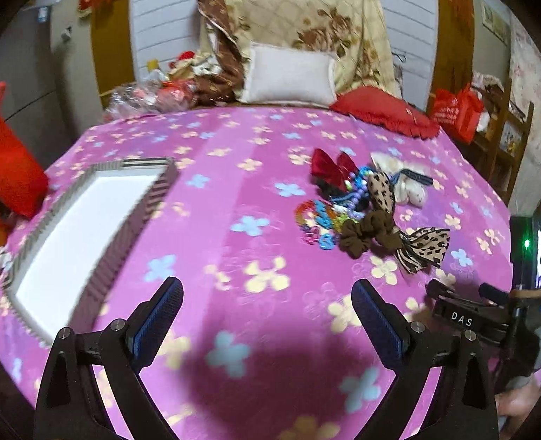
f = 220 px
Q1. the spot at pixel (145, 215) or the spot at pixel (111, 168) nearer to camera
A1. the spot at pixel (145, 215)

Q2. The spot at pixel (244, 374) is how far from the camera? Report lengths in centimeters.
A2. 14.3 cm

Q3. How far does the camera sit from the spot at pixel (450, 179)? Report lengths in centimeters.
A3. 38.3 cm

Q4. Could you estimate how far the spot at pixel (285, 274) is from the camera? Report lengths in centimeters.
A4. 21.7 cm

